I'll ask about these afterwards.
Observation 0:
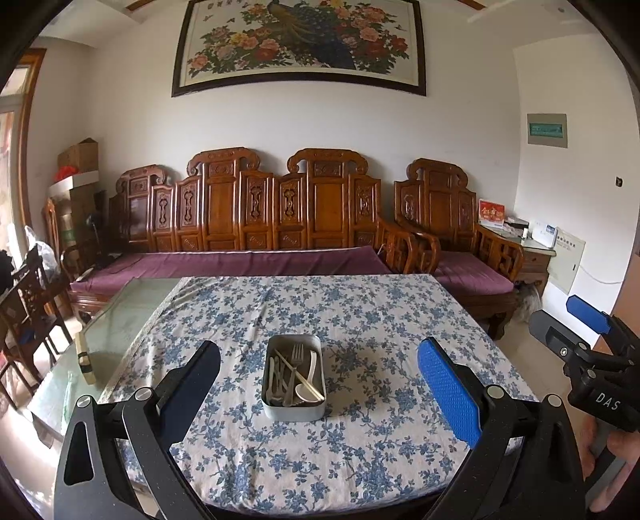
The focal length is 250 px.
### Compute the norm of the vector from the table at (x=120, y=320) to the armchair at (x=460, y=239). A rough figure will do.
203 cm

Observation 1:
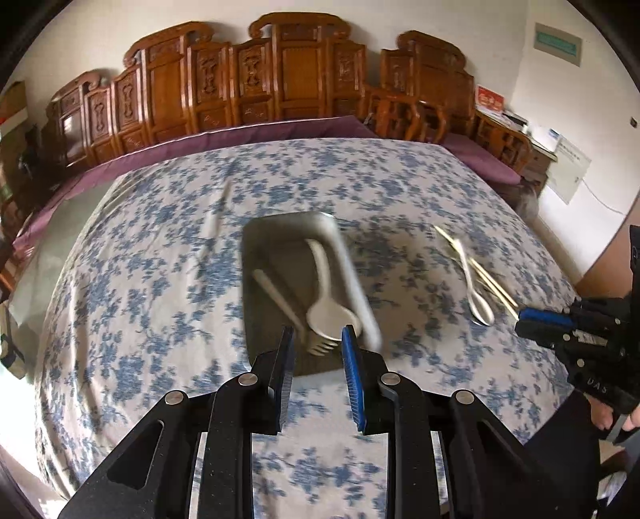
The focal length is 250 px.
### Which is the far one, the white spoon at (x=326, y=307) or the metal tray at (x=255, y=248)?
the metal tray

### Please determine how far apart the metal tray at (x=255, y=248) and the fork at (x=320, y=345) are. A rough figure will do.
16 cm

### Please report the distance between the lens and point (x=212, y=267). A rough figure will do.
32 cm

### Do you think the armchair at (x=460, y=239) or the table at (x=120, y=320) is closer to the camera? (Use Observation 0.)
the table

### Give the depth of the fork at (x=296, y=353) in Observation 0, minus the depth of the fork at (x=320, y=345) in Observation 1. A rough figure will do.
31 cm

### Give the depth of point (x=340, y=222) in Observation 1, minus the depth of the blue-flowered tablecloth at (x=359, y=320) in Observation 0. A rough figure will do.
-32 cm

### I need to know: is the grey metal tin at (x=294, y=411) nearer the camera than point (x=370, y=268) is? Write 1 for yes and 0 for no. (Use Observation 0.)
1

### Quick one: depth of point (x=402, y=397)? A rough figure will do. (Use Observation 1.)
7 cm

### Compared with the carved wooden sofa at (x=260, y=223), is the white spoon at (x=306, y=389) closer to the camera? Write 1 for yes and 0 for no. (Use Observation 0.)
1

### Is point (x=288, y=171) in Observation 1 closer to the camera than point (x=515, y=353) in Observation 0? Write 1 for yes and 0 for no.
1

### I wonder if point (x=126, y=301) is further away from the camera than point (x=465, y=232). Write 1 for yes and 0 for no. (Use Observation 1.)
0

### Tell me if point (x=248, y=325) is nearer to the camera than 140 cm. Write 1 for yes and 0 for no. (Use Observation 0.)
1

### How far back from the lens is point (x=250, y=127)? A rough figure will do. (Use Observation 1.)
99 cm

